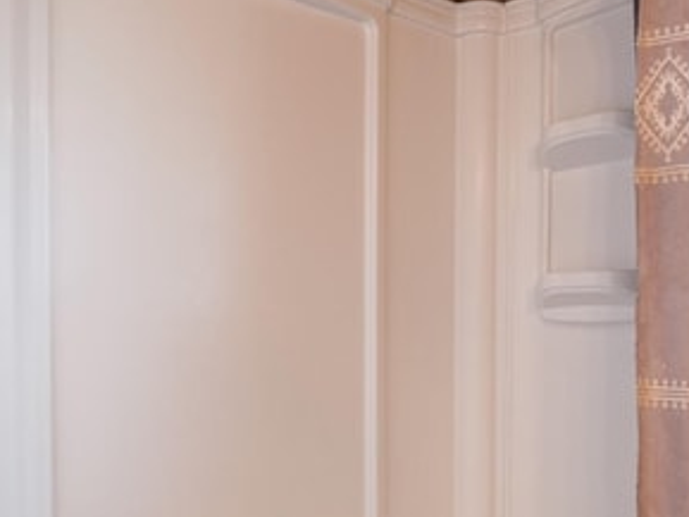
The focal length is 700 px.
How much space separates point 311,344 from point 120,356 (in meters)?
0.43

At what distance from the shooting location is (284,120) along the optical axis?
157cm

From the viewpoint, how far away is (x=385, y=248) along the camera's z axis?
1.73 meters

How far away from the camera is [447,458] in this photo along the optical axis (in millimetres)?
1800

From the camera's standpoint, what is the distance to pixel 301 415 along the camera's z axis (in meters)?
1.54

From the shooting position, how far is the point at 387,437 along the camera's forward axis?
1.70 meters

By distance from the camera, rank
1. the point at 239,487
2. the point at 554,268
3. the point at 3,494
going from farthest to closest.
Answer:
1. the point at 554,268
2. the point at 239,487
3. the point at 3,494

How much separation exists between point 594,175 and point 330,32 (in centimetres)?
69

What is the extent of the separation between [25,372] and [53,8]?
0.63 m

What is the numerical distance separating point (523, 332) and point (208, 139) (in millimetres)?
900

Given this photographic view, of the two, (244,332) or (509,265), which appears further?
(509,265)

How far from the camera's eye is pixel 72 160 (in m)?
1.30

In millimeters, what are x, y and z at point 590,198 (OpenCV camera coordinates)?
(584, -135, 1640)

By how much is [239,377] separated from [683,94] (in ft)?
3.19

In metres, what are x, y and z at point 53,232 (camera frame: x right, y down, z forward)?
(-0.50, -0.04, 1.27)

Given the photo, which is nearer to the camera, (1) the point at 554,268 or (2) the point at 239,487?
(2) the point at 239,487

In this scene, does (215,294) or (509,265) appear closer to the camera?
(215,294)

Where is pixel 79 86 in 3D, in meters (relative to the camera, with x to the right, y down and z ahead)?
(-0.47, -0.30, 1.32)

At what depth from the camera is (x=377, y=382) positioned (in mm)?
1663

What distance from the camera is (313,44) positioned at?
1630mm

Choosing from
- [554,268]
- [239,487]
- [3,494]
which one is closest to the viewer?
[3,494]

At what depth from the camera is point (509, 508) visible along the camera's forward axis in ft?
5.69

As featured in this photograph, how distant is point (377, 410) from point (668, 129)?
2.99 feet
